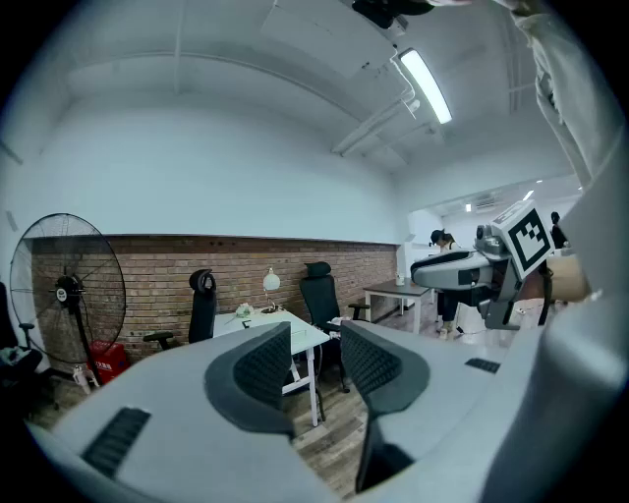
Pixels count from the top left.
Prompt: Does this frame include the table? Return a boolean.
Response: True

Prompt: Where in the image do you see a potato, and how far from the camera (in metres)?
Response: I can't see the potato here.

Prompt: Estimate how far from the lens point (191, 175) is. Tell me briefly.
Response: Its depth is about 0.94 m.

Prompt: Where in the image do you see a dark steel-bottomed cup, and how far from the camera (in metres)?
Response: I can't tell, because I don't see any dark steel-bottomed cup.

